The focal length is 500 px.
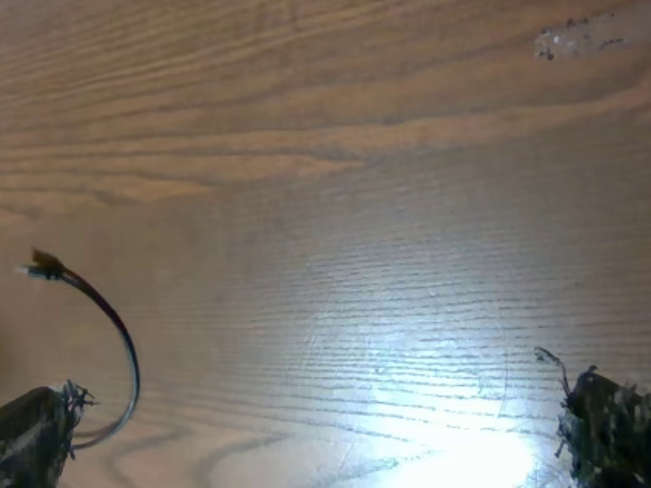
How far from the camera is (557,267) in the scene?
271mm

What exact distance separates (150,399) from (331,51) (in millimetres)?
291

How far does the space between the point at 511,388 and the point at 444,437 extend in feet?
0.176

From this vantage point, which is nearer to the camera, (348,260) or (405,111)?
(405,111)

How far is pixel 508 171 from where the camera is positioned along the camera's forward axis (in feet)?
0.888

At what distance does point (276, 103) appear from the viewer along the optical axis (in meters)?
0.308

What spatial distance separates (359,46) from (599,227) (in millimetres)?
161

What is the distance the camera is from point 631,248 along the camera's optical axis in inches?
10.16

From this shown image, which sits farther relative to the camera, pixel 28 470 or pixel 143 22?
pixel 143 22

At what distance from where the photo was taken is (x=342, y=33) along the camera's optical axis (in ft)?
0.942

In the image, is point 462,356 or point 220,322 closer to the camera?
point 462,356

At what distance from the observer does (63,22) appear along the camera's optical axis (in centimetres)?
35.1

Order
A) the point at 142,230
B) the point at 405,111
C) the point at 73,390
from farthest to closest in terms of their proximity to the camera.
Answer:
the point at 73,390
the point at 142,230
the point at 405,111

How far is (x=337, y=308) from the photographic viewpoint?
0.318 metres

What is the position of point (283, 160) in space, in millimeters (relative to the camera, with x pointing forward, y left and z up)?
(313, 26, 52)

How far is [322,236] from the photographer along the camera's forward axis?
0.313m

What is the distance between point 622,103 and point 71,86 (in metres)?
0.352

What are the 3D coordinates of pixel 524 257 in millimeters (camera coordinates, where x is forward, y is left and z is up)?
(276, -107, -8)

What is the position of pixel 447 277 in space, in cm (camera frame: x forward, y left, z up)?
(29.2, -7.0, -2.0)

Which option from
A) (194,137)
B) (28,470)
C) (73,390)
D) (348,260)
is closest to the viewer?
(28,470)

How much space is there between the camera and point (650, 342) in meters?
0.263

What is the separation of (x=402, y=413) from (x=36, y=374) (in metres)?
0.326
